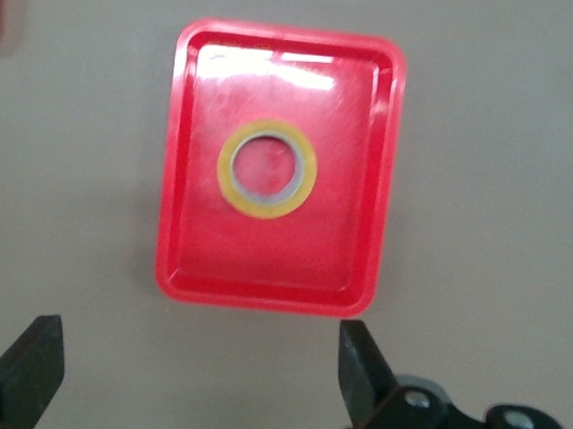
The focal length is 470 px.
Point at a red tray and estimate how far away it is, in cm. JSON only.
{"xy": [208, 255], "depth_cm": 58.4}
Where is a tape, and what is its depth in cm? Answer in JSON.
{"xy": [267, 167], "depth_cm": 57.4}
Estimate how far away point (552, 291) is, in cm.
59.0
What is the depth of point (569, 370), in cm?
59.9
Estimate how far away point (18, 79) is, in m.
0.562
